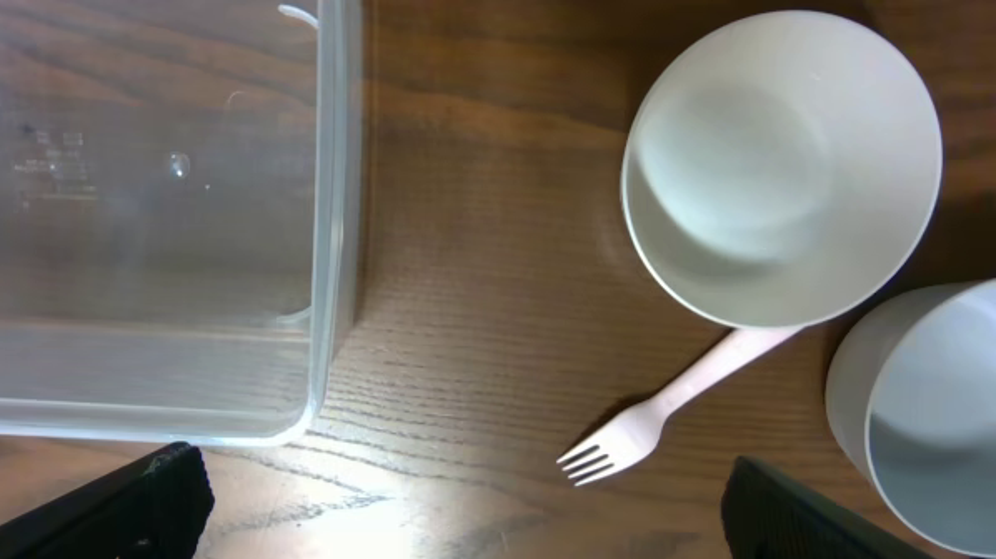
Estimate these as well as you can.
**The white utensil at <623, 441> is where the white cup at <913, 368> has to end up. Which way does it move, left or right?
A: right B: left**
B

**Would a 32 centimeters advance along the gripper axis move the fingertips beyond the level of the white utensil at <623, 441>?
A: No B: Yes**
B

